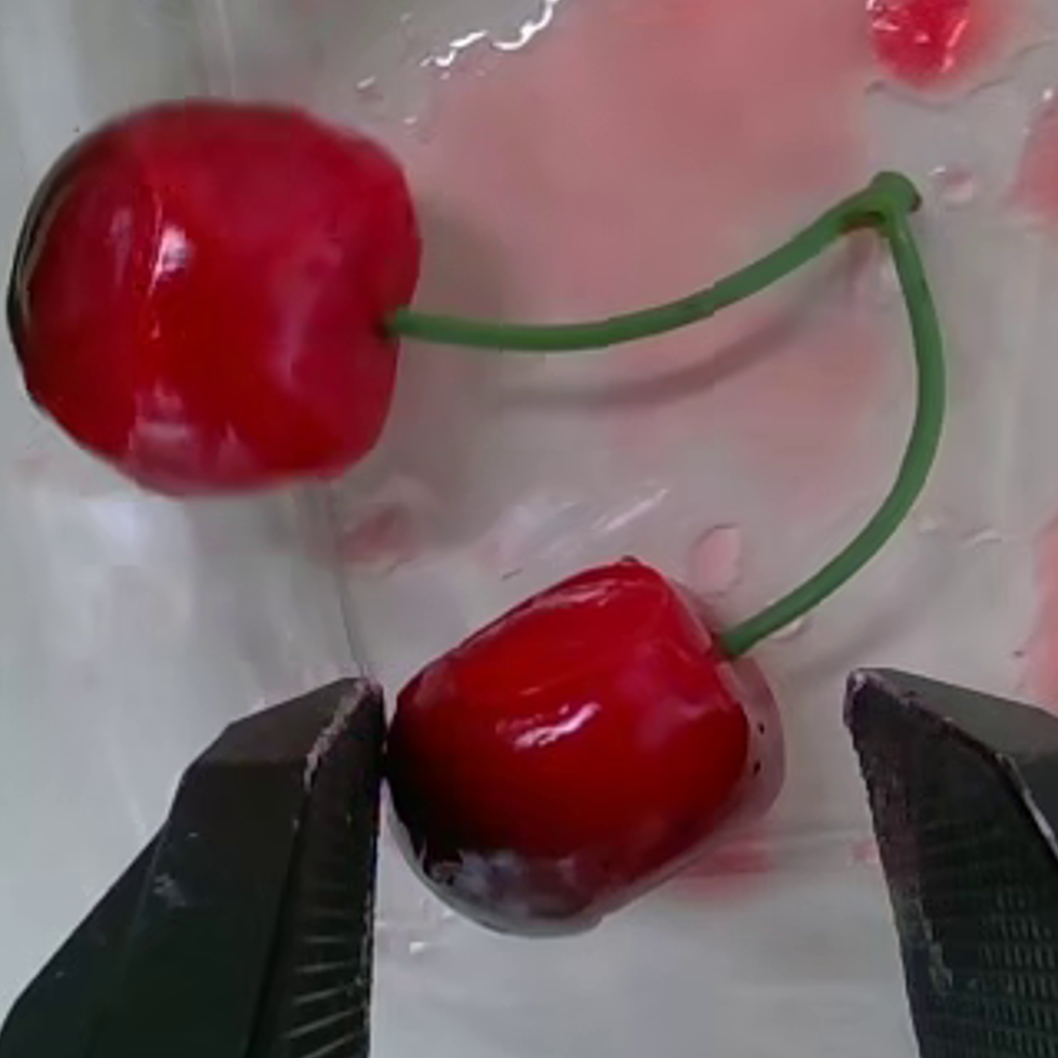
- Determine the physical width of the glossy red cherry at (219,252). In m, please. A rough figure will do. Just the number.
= 0.03
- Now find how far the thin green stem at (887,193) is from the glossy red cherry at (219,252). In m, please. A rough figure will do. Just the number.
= 0.05
